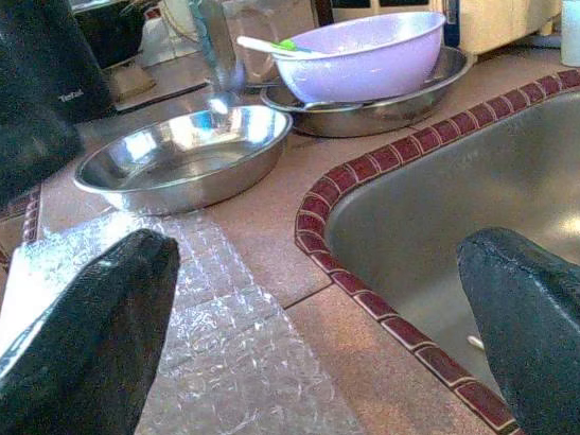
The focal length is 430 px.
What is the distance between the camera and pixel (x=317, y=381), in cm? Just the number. 14.9
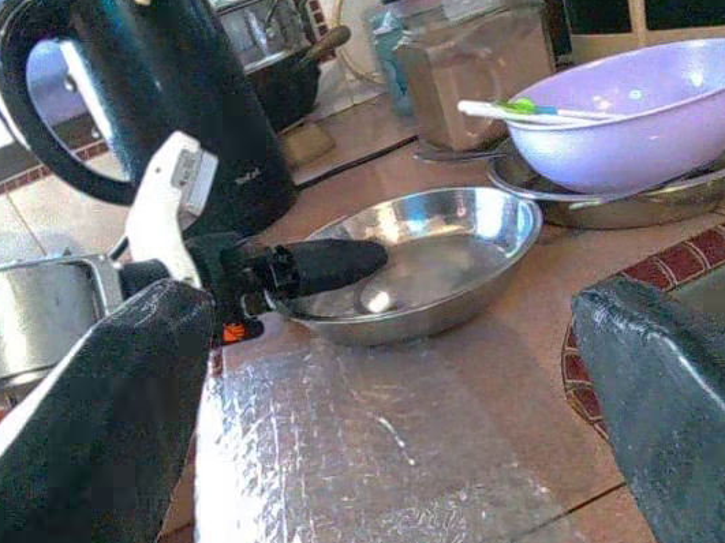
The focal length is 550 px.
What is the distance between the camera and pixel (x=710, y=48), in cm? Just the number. 33.8
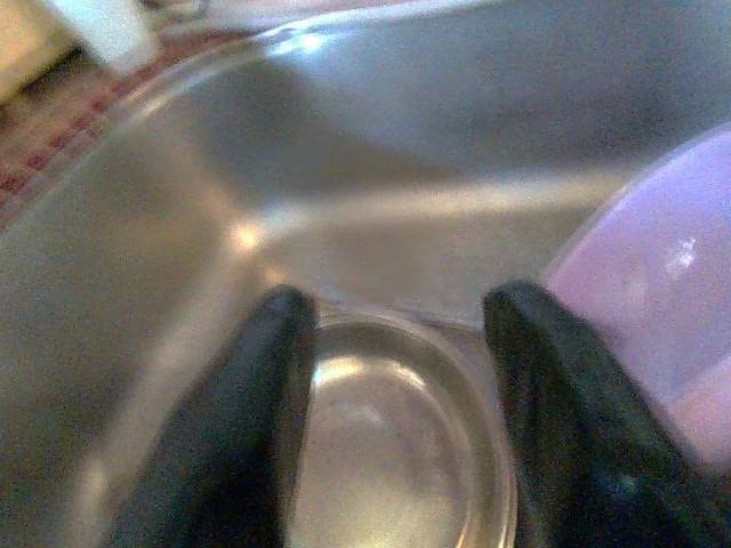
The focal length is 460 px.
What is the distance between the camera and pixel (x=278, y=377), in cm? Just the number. 6.7
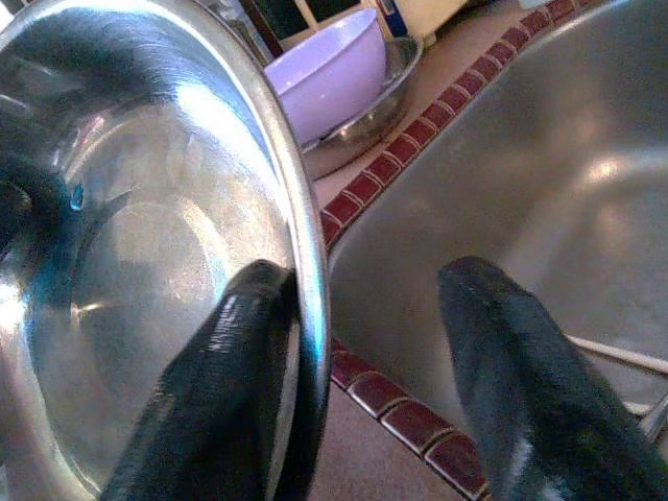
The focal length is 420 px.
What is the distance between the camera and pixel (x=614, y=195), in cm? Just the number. 33.4
